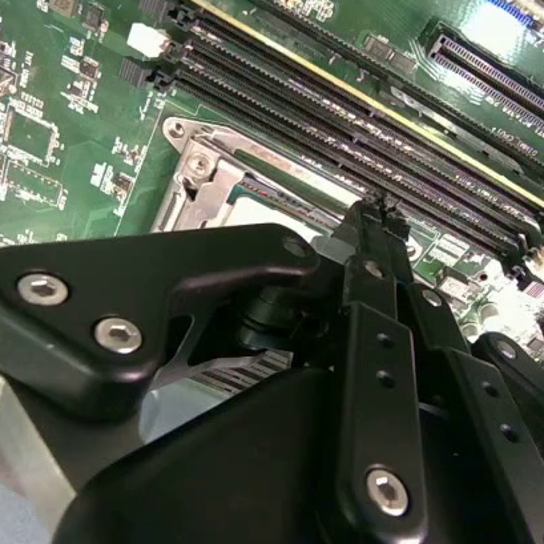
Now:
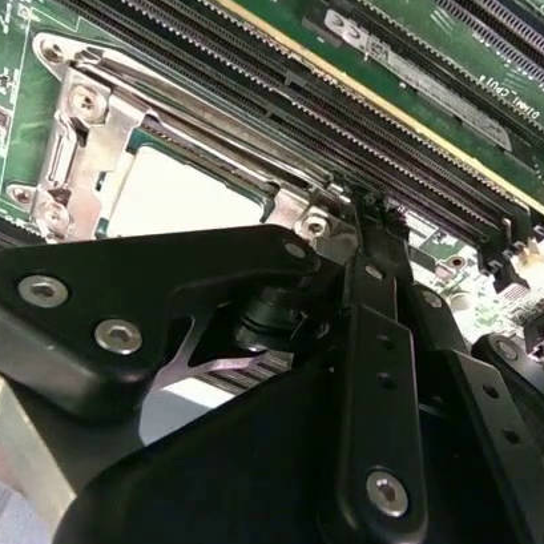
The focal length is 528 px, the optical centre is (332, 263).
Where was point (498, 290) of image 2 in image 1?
[521, 290]
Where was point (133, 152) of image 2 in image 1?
[232, 203]
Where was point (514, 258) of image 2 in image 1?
[531, 262]
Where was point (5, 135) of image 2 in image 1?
[126, 197]
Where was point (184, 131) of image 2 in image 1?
[272, 184]
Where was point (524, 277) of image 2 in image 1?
[540, 276]
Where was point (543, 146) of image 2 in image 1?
[543, 174]
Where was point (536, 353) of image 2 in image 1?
out of view
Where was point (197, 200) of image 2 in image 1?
hidden
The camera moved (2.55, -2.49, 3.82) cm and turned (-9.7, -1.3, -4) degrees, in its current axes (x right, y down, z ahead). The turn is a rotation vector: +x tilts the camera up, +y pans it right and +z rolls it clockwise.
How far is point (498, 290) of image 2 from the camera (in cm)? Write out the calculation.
Same point in image 1: (521, 290)
Lens distortion: small
Without the rotation = (521, 290) rotated by (9.7, 1.3, 4) degrees = (536, 214)
Shift in y = 214 - 290 = -76 px
Pixels from centre = 214 - 263 = -49 px
Depth = (focal length * move down - pixels from centre * move ahead) / shift = (528 * (-2.49) - (-49) * 3.82) / (-76) = (-1314.72 - (-187.18)) / (-76) = -1127.54 / (-76) = 14.8 cm
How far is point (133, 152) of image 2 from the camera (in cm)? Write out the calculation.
Same point in image 1: (232, 203)
Lens distortion: small
Without the rotation = (232, 203) rotated by (9.7, 1.3, 4) degrees = (249, 104)
Shift in x = 249 - 133 = 116 px
Pixels from centre = 249 - 332 = -83 px
Depth = (focal length * move right - pixels from centre * move ahead) / shift = (528 * 2.55 - (-83) * 3.82) / 116 = (1346.4 - (-317.06)) / 116 = 1663.46 / 116 = 14.3 cm
